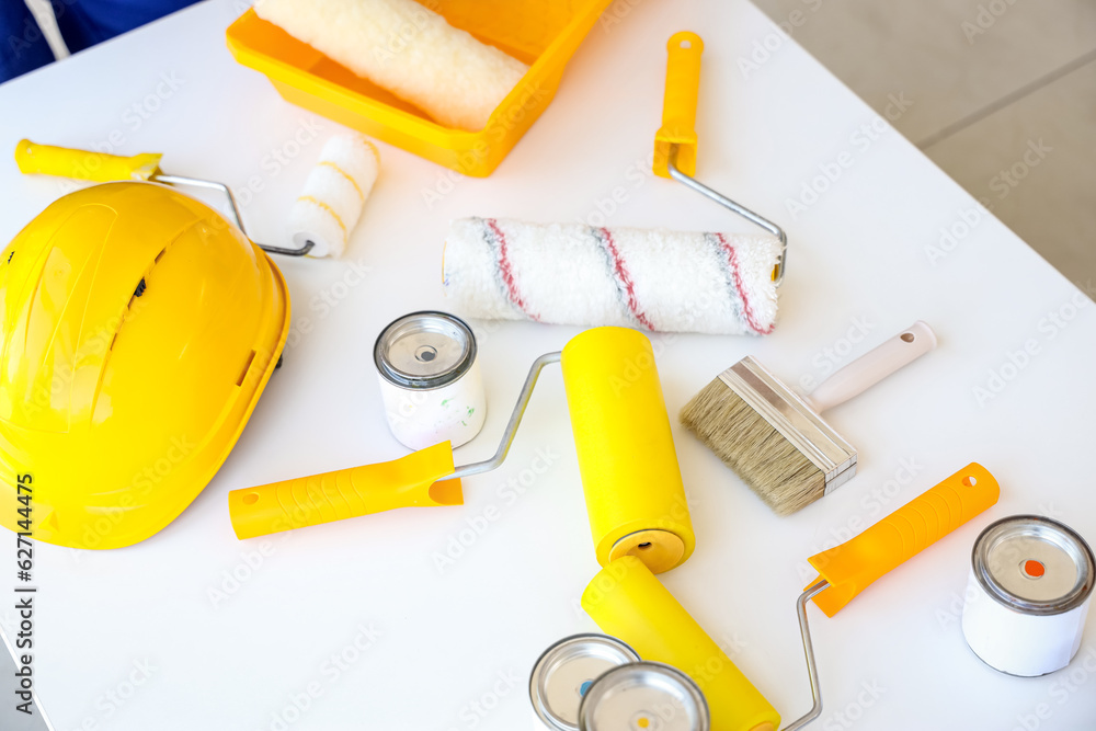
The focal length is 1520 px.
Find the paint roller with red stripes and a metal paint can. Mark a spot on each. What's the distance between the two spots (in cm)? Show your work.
Paint roller with red stripes: at (626, 255), depth ≈ 107.6 cm
Metal paint can: at (430, 379), depth ≈ 99.7 cm
Gap across the image ≈ 15.9 cm
Depth gap = 107.6 - 99.7 = 7.9 cm
Straight-line distance = √(gap across the image² + depth gap²) = √(15.9² + 7.9²) = 17.8 cm
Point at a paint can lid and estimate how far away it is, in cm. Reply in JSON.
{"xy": [424, 351], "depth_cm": 102.3}
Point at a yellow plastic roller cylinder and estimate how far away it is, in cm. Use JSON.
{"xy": [625, 448], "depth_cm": 97.7}
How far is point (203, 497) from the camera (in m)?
1.04
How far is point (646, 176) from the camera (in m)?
1.20
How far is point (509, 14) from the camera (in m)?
1.29
